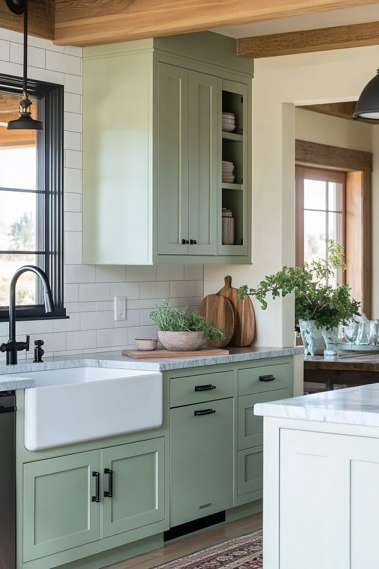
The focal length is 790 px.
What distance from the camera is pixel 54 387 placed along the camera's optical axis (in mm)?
3412

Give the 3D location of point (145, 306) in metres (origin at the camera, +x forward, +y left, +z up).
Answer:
(4.88, 0.27, -0.14)

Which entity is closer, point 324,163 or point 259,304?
point 259,304

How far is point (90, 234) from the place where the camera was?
4484mm

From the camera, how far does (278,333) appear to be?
499 cm

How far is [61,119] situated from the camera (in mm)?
4379

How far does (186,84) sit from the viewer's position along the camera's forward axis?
453cm

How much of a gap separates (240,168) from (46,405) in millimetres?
2256

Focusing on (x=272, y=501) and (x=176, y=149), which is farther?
(x=176, y=149)

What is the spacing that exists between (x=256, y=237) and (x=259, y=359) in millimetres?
857

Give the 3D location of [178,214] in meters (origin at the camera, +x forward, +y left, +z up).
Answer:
(4.50, 0.06, 0.40)

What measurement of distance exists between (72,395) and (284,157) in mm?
2277

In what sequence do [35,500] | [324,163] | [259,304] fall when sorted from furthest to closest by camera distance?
1. [324,163]
2. [259,304]
3. [35,500]

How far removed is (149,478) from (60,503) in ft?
1.91

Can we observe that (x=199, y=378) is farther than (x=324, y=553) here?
Yes

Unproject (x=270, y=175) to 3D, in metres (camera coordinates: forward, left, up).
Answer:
(5.04, -0.51, 0.69)

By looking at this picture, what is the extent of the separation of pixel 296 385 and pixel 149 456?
4.53 ft

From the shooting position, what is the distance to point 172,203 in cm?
445

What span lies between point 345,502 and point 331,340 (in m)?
2.90

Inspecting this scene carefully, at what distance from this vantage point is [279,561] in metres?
2.73

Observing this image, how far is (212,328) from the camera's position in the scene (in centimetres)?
460

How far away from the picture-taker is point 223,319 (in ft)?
16.6

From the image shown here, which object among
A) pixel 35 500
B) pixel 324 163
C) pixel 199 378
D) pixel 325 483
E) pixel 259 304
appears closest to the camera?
pixel 325 483
